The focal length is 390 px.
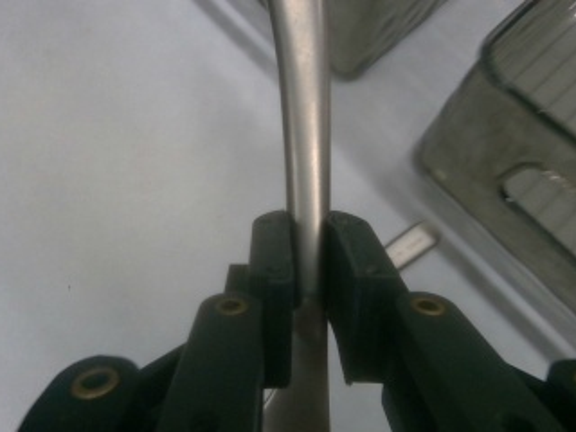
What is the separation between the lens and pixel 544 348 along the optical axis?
0.17 m

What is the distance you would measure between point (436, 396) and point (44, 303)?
0.600 ft

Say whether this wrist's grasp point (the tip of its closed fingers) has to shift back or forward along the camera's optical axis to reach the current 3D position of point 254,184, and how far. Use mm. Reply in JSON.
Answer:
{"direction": "forward", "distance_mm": 75}

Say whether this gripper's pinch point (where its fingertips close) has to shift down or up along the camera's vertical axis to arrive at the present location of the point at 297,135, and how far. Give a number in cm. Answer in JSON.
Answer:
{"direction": "up", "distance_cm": 2.5}

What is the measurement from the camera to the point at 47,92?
19.9 centimetres

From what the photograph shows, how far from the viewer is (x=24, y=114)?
0.645ft

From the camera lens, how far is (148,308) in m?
0.18

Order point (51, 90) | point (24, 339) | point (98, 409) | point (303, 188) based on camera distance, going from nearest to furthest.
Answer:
1. point (98, 409)
2. point (303, 188)
3. point (24, 339)
4. point (51, 90)

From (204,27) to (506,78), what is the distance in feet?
0.50

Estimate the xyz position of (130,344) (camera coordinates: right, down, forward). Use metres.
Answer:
(-0.071, 0.058, 0.173)

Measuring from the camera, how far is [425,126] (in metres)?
0.19

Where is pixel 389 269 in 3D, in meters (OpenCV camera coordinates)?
(0.019, 0.010, 0.073)

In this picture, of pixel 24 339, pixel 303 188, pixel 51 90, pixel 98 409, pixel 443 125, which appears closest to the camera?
pixel 98 409

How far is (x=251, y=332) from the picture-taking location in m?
0.06

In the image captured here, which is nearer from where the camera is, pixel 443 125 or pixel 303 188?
pixel 303 188

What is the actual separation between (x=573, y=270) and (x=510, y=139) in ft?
0.20

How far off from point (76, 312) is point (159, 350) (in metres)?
0.04

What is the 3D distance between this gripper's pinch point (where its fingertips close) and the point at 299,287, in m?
0.03

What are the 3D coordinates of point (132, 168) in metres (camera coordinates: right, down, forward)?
(-0.077, -0.023, 0.190)

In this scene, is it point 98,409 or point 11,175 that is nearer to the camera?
point 98,409

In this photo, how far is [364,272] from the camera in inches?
2.81

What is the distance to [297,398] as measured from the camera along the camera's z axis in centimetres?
8.7

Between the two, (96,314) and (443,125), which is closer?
(443,125)

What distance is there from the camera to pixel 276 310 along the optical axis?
0.231 ft

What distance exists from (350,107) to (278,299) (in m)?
0.15

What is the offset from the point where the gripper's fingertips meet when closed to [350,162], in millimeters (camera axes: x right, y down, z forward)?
(25, -32, 76)

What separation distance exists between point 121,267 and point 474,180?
6.22 inches
